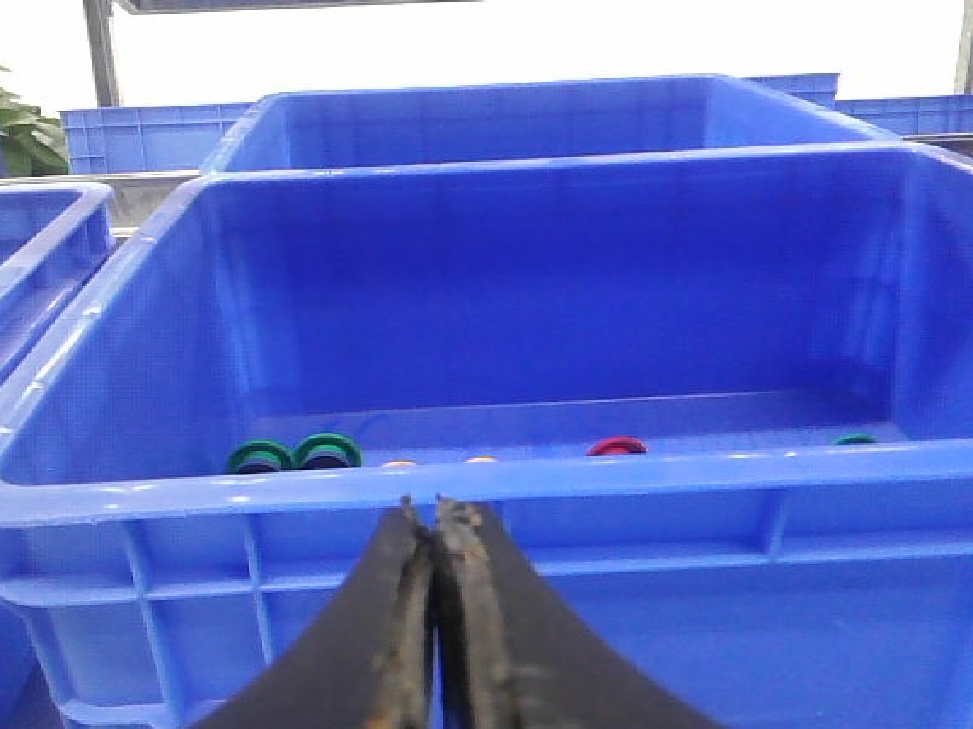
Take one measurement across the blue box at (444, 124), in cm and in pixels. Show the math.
Real span ≈ 43.1 cm
Endpoints: (229, 134), (818, 108)
Apparent span = √((818 - 229)² + (134 - 108)²) = 590 px
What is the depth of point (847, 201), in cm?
49.6
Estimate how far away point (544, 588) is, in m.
0.094
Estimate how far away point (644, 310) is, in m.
0.523
